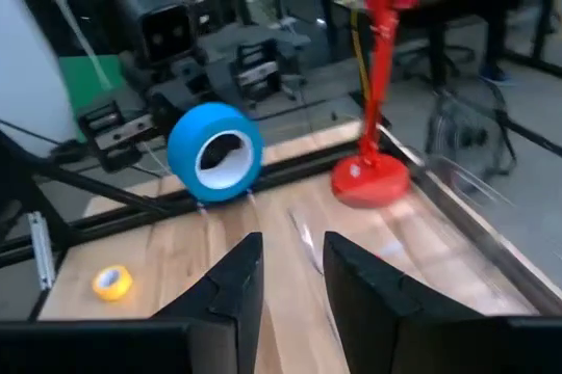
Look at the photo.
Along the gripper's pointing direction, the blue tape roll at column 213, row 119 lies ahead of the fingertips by 0.11 meters.
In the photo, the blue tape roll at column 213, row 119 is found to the left of the gripper.
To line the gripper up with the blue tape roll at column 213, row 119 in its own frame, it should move 0.04 meters to the left and 0.02 meters up.
